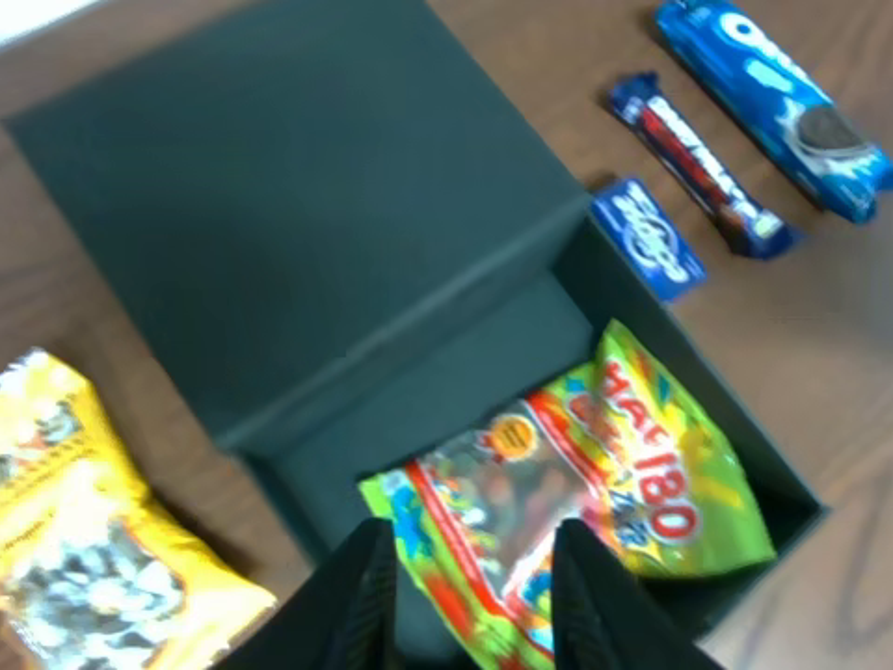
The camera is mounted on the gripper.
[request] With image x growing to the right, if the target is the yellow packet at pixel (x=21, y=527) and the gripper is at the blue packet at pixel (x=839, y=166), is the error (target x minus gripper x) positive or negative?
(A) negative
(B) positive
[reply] A
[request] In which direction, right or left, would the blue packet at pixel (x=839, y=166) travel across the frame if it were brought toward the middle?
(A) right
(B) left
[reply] B
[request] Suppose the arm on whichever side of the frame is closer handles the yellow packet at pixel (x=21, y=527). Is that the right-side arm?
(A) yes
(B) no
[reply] B
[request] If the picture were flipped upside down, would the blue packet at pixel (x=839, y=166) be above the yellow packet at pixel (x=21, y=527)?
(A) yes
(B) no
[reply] B
